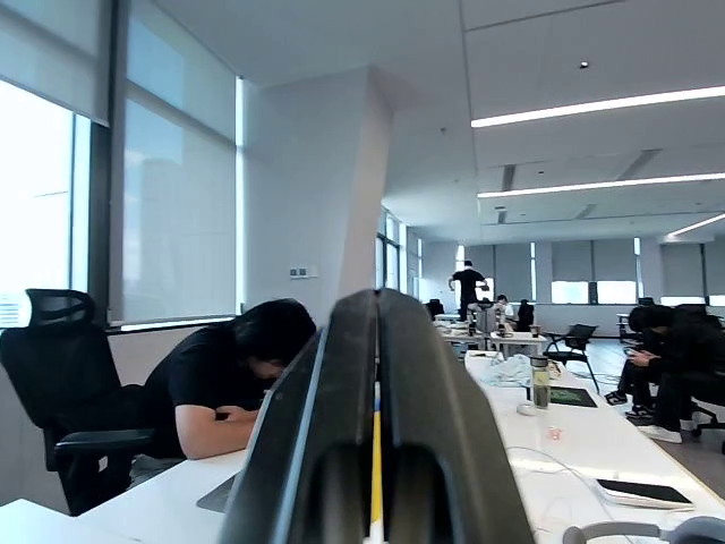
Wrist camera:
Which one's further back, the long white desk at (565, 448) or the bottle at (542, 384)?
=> bottle
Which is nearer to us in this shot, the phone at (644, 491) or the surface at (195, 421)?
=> phone at (644, 491)
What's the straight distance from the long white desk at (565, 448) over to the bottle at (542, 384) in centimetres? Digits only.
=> 34.3
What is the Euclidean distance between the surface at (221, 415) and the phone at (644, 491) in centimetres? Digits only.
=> 100.2
